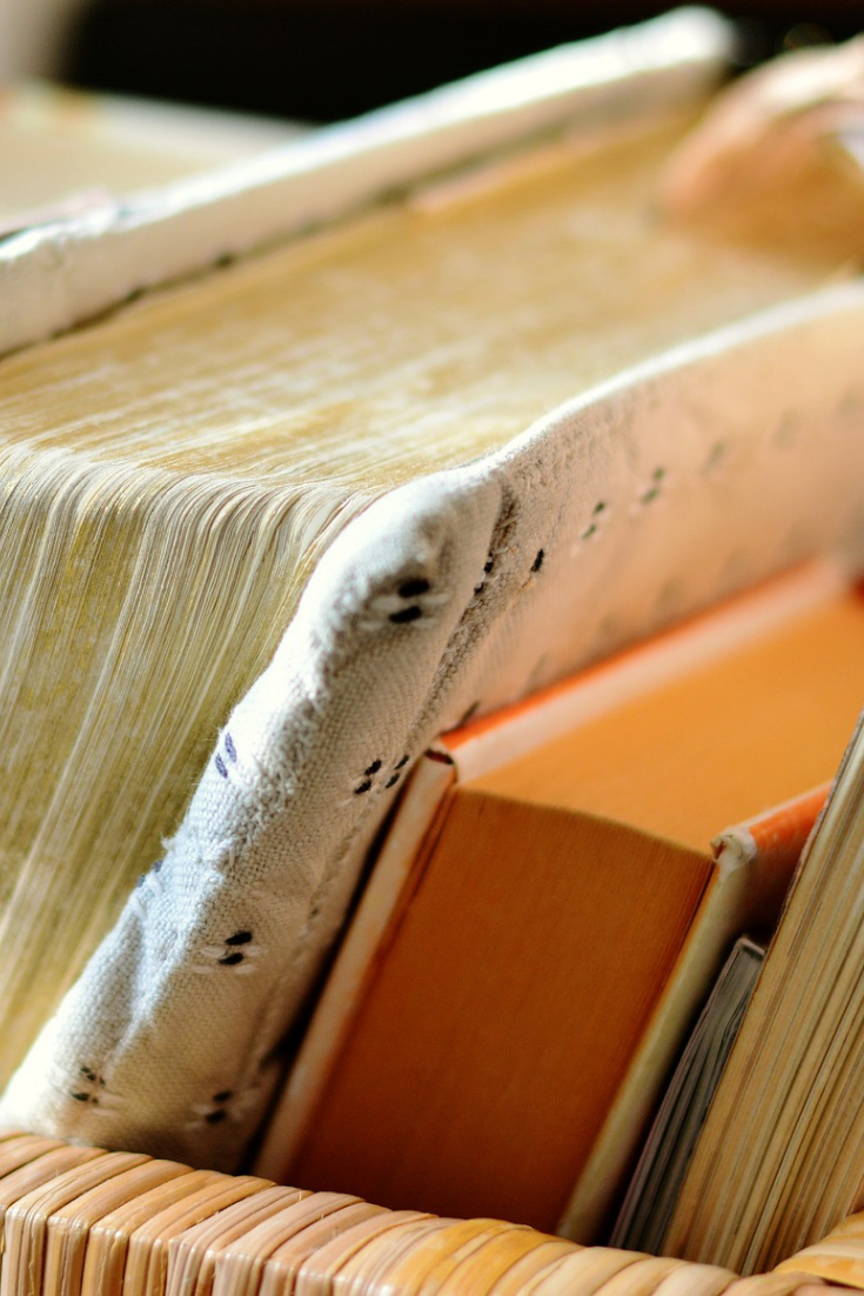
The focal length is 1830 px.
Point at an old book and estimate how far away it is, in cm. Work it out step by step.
Position in the image: (687, 1104)
Opposite edges: (630, 1249), (751, 941)
Size in pixels = sqrt((751 - 630)^2 + (1249 - 941)^2) = 331 px
Physical size: about 4.8 cm
Depth = focal length * physical size / size in pixels = 1830 * 4.8 / 331 = 26.5 cm
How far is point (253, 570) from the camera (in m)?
0.254
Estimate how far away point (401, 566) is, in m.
0.229
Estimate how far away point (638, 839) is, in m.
0.258
